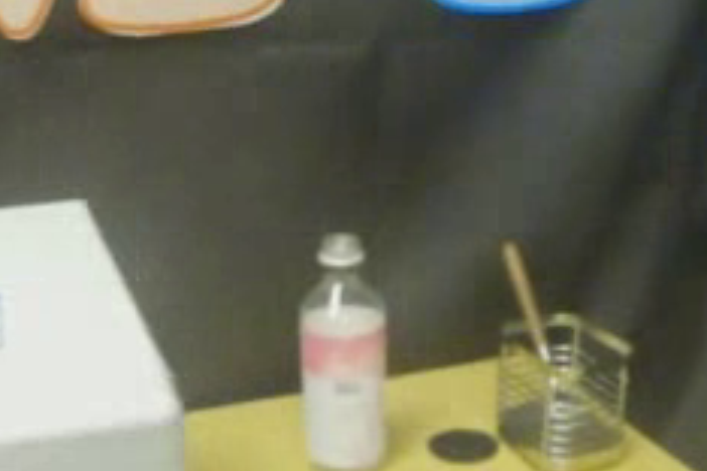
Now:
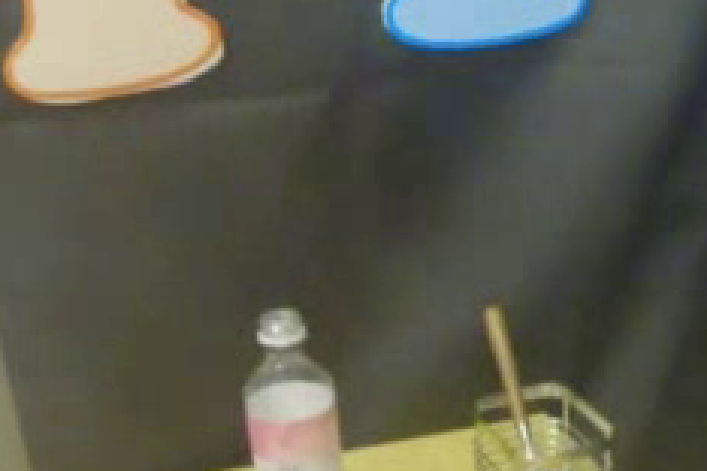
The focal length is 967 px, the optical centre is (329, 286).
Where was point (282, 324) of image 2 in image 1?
[341, 247]
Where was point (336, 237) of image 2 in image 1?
[363, 177]
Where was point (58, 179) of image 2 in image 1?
[112, 111]
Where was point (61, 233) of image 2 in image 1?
[112, 162]
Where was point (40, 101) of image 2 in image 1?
[111, 32]
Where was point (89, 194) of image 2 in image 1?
[139, 126]
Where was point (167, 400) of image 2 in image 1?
[197, 328]
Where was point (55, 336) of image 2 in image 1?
hidden
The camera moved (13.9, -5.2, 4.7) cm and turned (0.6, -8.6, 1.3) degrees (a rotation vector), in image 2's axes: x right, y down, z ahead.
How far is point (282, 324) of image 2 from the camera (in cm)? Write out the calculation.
In image 1: (341, 247)
Lens distortion: small
Without the rotation = (341, 247) rotated by (-0.6, 8.6, -1.3) degrees = (487, 255)
Disparity in x = 487 - 282 = 205 px
Pixels from centre = 487 - 329 = 158 px
Depth = (focal length × move right - pixels from centre × move ahead) / disparity = (967 × 13.9 - 158 × 4.7) / 205 = (13441.3 - 742.6) / 205 = 12698.7 / 205 = 61.9 cm
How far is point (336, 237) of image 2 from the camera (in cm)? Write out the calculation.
In image 1: (363, 177)
Lens distortion: too large to triangulate
Depth by eye ≈ 72.4 cm
